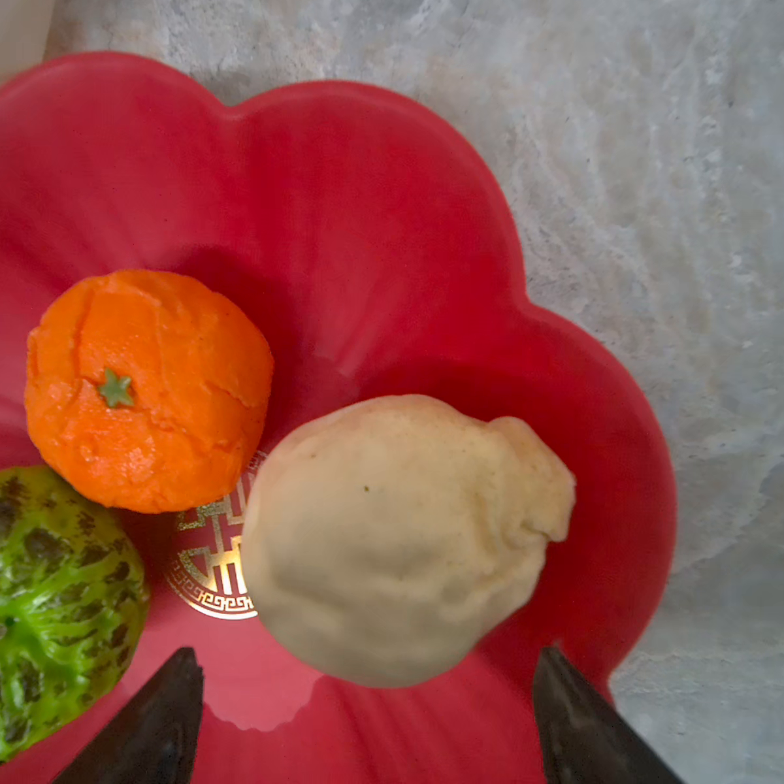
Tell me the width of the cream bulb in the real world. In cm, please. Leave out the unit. 7
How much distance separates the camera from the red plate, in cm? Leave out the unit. 12
